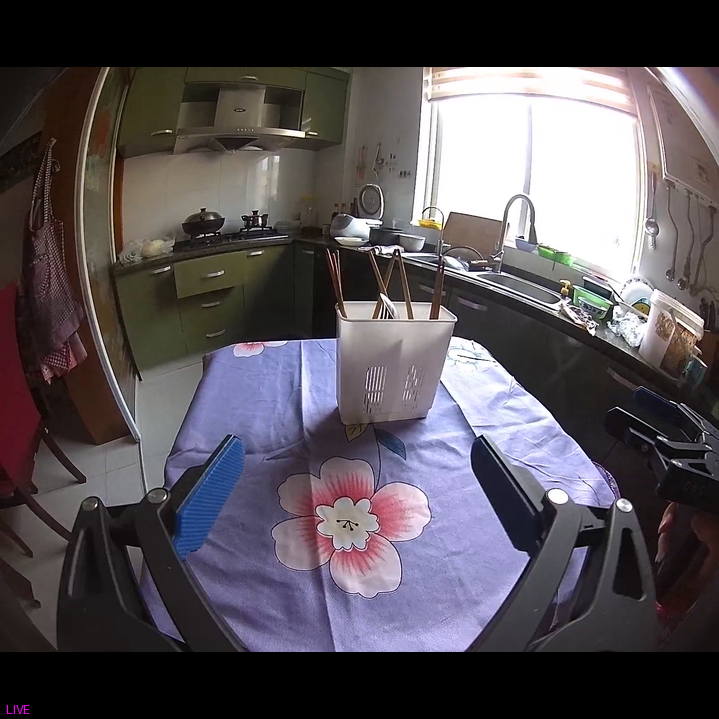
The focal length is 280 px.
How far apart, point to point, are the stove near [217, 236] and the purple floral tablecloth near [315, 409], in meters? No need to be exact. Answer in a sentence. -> A string stretched from the stove near [217, 236] to the purple floral tablecloth near [315, 409] would measure 1.90 m.
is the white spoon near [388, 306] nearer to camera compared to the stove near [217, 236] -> yep
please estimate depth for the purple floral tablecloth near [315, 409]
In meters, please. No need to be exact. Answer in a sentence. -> The scene depth at the purple floral tablecloth near [315, 409] is 0.40 m.
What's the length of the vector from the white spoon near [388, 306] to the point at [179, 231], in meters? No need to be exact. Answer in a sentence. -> The vector from the white spoon near [388, 306] to the point at [179, 231] has a length of 2.15 m.
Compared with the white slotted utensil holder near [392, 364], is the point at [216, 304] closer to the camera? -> nope
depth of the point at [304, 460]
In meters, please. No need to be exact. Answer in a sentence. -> The point at [304, 460] is at a depth of 0.32 m.
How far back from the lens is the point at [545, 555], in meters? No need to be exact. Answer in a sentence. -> The distance between the lens and the point at [545, 555] is 0.04 m.
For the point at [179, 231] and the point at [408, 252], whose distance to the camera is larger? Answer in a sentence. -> Checking the point at [179, 231] against the point at [408, 252], the farther from the camera turns out to be the point at [179, 231].
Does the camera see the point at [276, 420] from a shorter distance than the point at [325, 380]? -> yep
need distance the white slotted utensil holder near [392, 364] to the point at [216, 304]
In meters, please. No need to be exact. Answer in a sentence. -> Measured point to point, the white slotted utensil holder near [392, 364] and the point at [216, 304] are 1.69 m apart.
